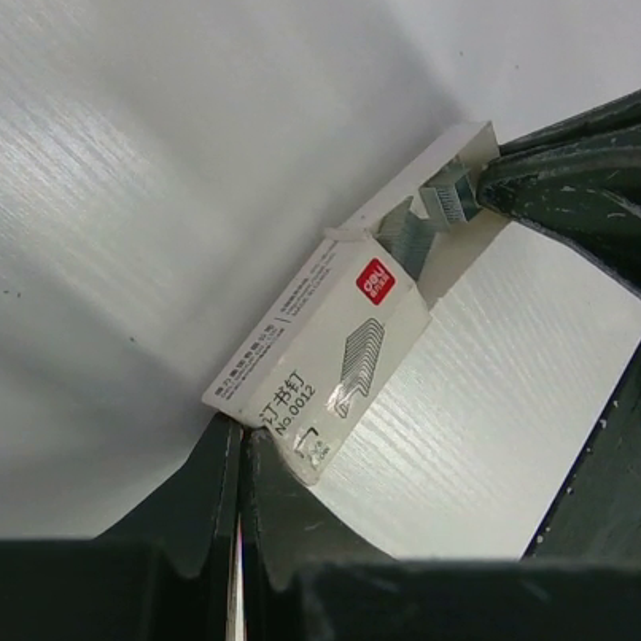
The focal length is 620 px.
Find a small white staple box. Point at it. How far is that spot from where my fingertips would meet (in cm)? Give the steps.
Where the fingertips would meet: pixel (238, 435), depth ≈ 14.9 cm
Small white staple box: pixel (347, 318), depth ≈ 14.3 cm
Ahead = object depth - fingertip depth = 14.3 - 14.9 = -0.6 cm
Right of the fingertips ≈ 2.5 cm
Down from the fingertips ≈ -2.8 cm
Distance = √(ahead² + right² + down²) = √((-0.6)² + 2.5² + (-2.8)²) = 3.8 cm
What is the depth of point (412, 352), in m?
0.184
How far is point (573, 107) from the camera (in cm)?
20.3
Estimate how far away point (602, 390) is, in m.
0.251
